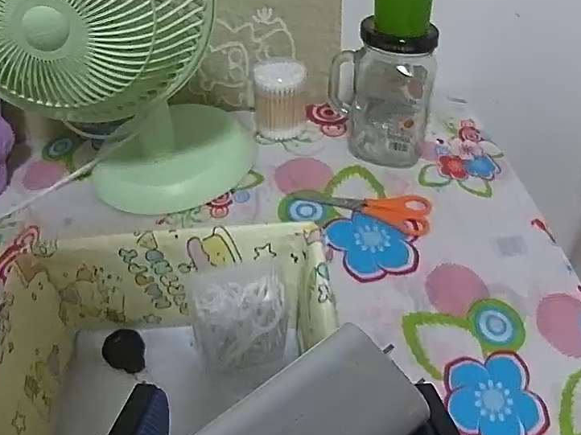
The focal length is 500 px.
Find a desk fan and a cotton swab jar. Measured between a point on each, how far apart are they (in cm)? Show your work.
Desk fan: at (84, 28), depth ~ 27.3 cm
Cotton swab jar: at (281, 100), depth ~ 48.8 cm
Gap across the image ~ 12.6 cm
Depth gap = 48.8 - 27.3 = 21.5 cm
Distance = sqrt(gap across the image**2 + depth gap**2) = sqrt(12.6**2 + 21.5**2) = 24.9 cm
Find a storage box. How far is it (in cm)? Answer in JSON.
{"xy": [160, 273], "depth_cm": 31.4}
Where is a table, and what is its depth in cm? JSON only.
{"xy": [514, 281], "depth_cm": 38.7}
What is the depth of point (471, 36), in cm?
53.2
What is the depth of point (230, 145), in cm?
48.8
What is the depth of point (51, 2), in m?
0.26
